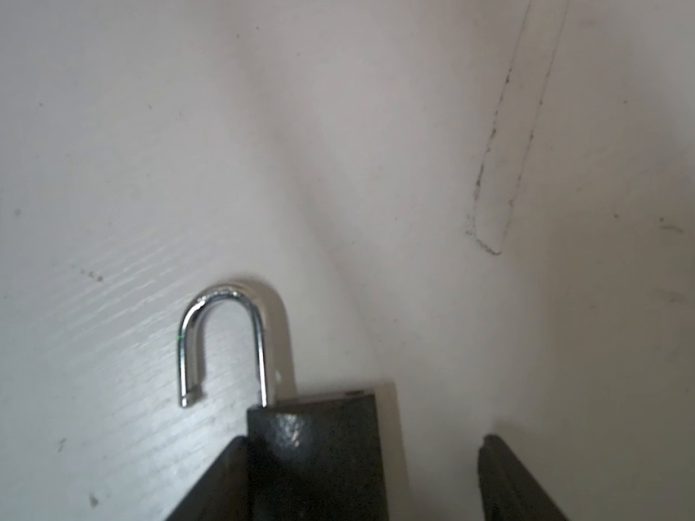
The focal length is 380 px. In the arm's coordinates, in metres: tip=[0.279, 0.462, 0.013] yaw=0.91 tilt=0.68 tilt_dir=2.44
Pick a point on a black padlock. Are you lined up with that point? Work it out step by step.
Black padlock: pixel (317, 475)
Spot straight below the gripper: (364, 458)
Offset right in the picture ~ -0.012 m
Offset up in the picture ~ -0.001 m
Picture right, in the arm's axes = (cos(yaw), sin(yaw)) = (cos(0.91), sin(0.91)) = (0.614, 0.790)
Picture up, in the arm's axes = (-sin(yaw), cos(yaw)) = (-0.790, 0.614)
Move = offset right * picture right + offset up * picture up = -0.012 * (0.614, 0.790) + (-0.001) * (-0.790, 0.614) = (-0.007, -0.010) m
New position = tip + move = (0.279, 0.462) + (-0.007, -0.010) = (0.272, 0.452) m
Distance to move = sqrt((-0.007)**2 + (-0.010)**2) = 0.012 m
Lined up (within 0.02 m)? 0.012 < 0.02, so yes
